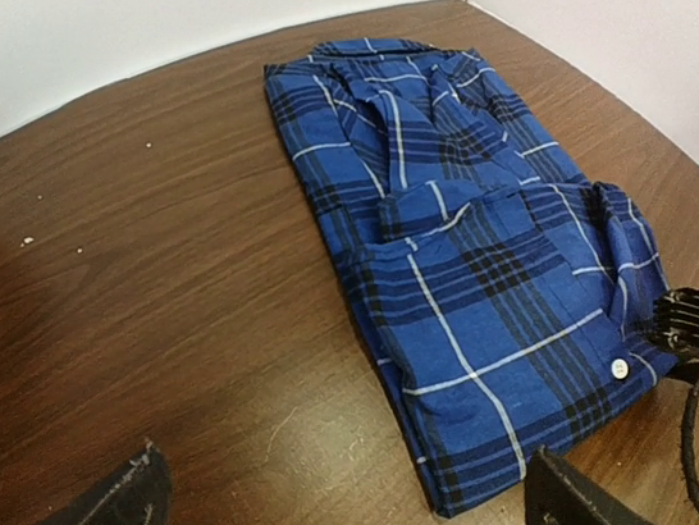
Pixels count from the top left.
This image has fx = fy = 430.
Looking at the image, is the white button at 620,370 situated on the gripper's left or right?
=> right
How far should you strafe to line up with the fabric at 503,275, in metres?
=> right 0.105 m
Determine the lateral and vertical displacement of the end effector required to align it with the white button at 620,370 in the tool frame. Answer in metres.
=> right 0.174 m, then down 0.074 m
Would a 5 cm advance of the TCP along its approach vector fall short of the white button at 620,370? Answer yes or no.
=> yes
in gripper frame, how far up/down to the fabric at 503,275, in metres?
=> down 0.039 m
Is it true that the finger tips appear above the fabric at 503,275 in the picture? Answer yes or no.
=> no
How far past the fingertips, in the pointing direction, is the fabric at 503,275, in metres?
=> 0.183 m
